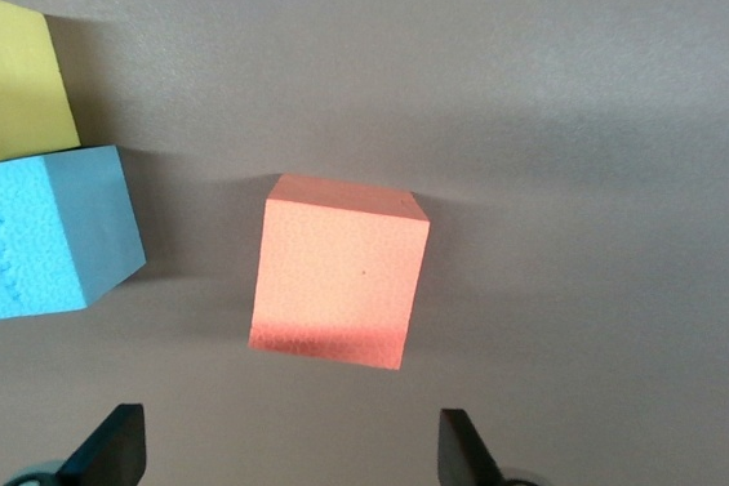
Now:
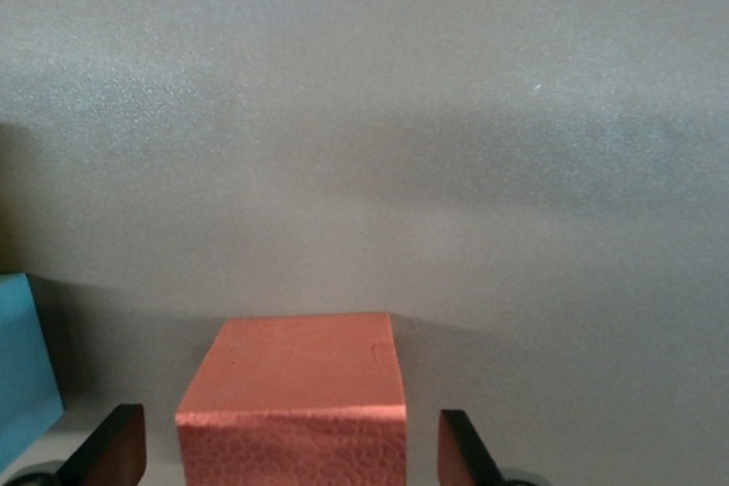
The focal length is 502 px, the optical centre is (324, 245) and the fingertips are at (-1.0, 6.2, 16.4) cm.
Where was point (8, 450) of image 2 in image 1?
[115, 278]
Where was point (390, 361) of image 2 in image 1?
[415, 207]
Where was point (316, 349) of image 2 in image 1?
[358, 194]
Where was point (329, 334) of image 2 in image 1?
[366, 190]
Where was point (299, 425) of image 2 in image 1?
[354, 223]
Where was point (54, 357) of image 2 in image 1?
[138, 216]
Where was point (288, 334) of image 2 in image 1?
[336, 185]
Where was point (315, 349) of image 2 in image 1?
[357, 194]
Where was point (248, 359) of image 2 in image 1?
[309, 189]
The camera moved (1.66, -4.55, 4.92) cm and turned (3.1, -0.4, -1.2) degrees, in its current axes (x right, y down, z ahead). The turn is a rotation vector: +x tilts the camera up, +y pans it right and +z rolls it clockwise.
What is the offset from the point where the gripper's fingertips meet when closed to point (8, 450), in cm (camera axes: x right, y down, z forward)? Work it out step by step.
Match in image 1: (115, 278)
Lens distortion: small
Corrected for the turn = (115, 278) rotated by (-3.1, 0.4, 1.2) degrees = (117, 301)
Parallax in y = 301 − 450 = -149 px
Pixels from centre = 301 − 245 = 56 px
Depth = (focal length × move down − pixels from centre × move ahead) ÷ parallax = (502 × (-4.55) − 56 × 4.92) ÷ (-149) = (-2284.1 − 275.52) ÷ (-149) = -2559.62 ÷ (-149) = 17.2 cm
Right of the camera ≈ -11.0 cm
Down from the camera ≈ 7.1 cm
Offset = (right, down, depth) − fingertips = (-11.0, 7.1, 17.2) − (-1.0, 6.2, 16.4) = (-10.0, 0.9, 0.8) cm
Between the fingers? no
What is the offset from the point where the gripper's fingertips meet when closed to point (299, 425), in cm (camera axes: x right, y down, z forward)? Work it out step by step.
Match in image 1: (354, 223)
Lens distortion: small
Corrected for the turn = (354, 223) rotated by (-3.1, 0.4, 1.2) degrees = (358, 251)
Parallax in y = 251 − 425 = -174 px
Pixels from centre = 251 − 245 = 6 px
Depth = (focal length × move down − pixels from centre × move ahead) ÷ parallax = (502 × (-4.55) − 6 × 4.92) ÷ (-174) = (-2284.1 − 29.52) ÷ (-174) = -2313.62 ÷ (-174) = 13.3 cm
Right of the camera = (x − centre x) × depth ÷ focal length = (299 − 324) × 13.3 ÷ 502 = -0.7 cm
Down from the camera = (y − centre y) × depth ÷ focal length = (425 − 245) × 13.3 ÷ 502 = 4.8 cm
Offset = (right, down, depth) − fingertips = (-0.7, 4.8, 13.3) − (-1.0, 6.2, 16.4) = (0.3, -1.4, -3.1) cm
Between the fingers? maybe
